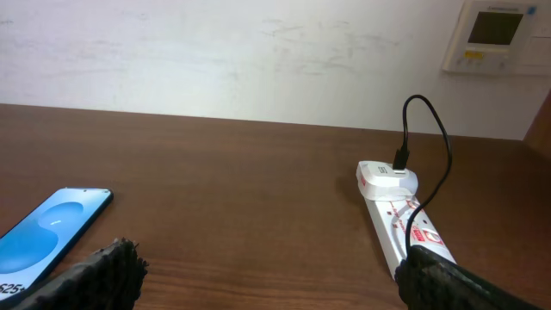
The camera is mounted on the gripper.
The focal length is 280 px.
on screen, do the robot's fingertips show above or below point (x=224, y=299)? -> above
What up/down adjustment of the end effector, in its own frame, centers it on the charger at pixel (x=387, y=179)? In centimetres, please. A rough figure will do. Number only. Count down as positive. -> 10
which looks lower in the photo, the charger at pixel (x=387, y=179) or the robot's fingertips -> the robot's fingertips
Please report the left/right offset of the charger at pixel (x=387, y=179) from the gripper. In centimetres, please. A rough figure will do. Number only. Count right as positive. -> 14
